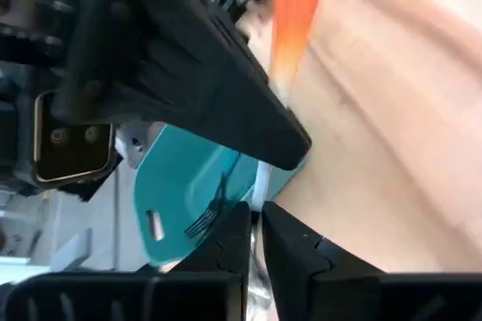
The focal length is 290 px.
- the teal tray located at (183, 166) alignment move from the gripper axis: left by 7.5 centimeters, then down by 8.4 centimeters
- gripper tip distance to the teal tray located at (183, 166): 28.6 centimeters
